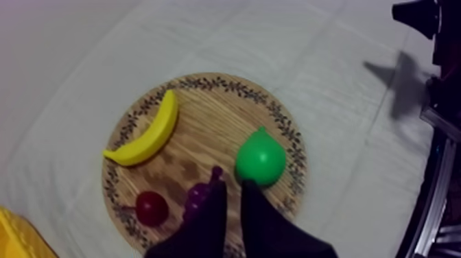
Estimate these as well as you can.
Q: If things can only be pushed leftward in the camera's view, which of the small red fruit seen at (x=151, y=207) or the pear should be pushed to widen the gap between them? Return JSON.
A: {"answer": "the small red fruit"}
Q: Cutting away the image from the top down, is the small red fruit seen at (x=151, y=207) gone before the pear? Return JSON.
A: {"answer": "no"}
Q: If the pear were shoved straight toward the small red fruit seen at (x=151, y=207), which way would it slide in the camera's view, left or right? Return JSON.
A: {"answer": "left"}
